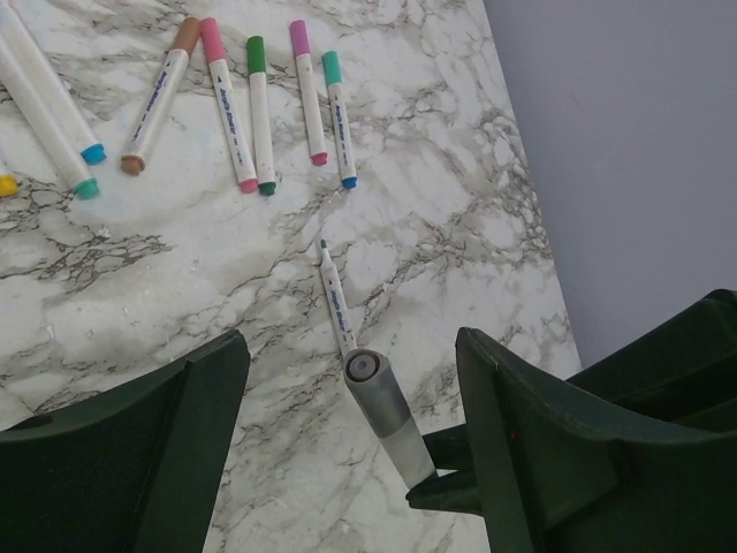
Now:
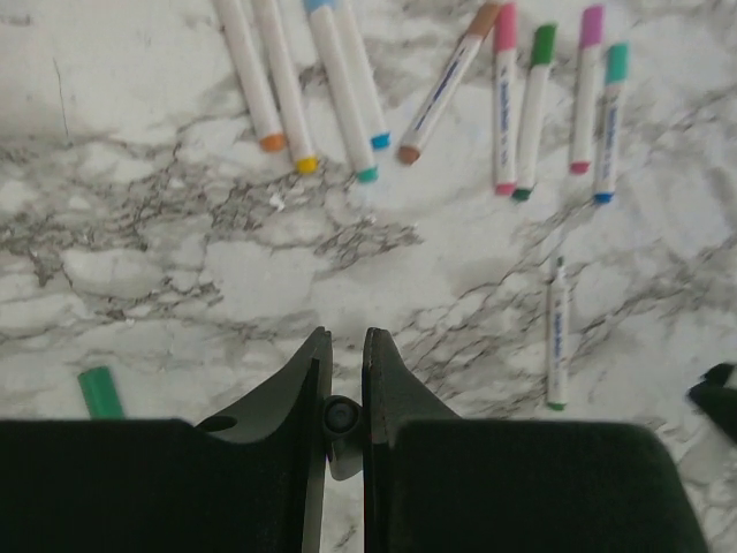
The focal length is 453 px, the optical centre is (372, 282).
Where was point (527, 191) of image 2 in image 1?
[272, 186]
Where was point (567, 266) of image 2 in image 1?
[333, 248]
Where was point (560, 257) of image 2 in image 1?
[322, 240]
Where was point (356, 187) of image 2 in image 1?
[77, 204]
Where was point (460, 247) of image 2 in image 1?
[215, 247]
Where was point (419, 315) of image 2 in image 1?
[187, 320]
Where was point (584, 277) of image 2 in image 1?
[352, 255]
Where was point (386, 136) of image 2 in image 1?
[99, 149]
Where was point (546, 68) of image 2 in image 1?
[262, 75]
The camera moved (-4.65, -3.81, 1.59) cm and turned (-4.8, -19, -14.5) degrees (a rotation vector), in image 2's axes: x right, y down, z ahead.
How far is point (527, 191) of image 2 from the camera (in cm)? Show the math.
Same point in image 1: (272, 186)
Lens distortion: small
Without the rotation = (272, 186) rotated by (4.8, 19, 14.5) degrees = (455, 143)
Parallax in x = 455 - 527 = -72 px
Pixels from centre = 455 - 372 = 83 px
Depth = (focal length · move right - pixels from centre · move ahead) / parallax = (453 · (-4.65) - 83 · 1.59) / (-72) = (-2106.45 - 131.97) / (-72) = -2238.42 / (-72) = 31.1 cm
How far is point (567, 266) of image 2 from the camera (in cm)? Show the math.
Same point in image 1: (333, 248)
Lens distortion: small
Without the rotation = (333, 248) rotated by (4.8, 19, 14.5) degrees = (500, 218)
Parallax in x = 500 - 567 = -67 px
Pixels from centre = 500 - 372 = 128 px
Depth = (focal length · move right - pixels from centre · move ahead) / parallax = (453 · (-4.65) - 128 · 1.59) / (-67) = (-2106.45 - 203.52) / (-67) = -2309.97 / (-67) = 34.5 cm
